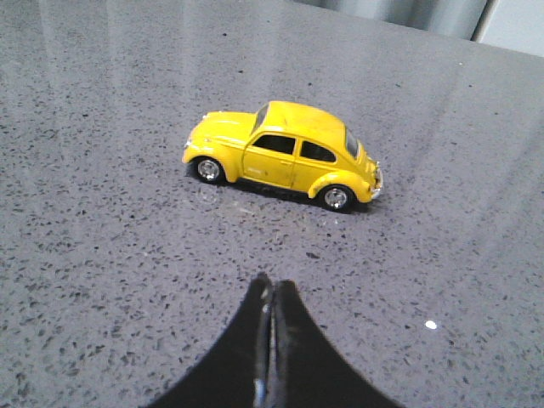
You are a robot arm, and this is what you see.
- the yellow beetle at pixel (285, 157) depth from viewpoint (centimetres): 20.6
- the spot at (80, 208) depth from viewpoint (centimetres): 19.3
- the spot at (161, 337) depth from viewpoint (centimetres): 14.8
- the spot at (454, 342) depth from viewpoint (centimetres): 16.8
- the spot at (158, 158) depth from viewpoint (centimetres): 23.4
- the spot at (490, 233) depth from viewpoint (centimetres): 22.9
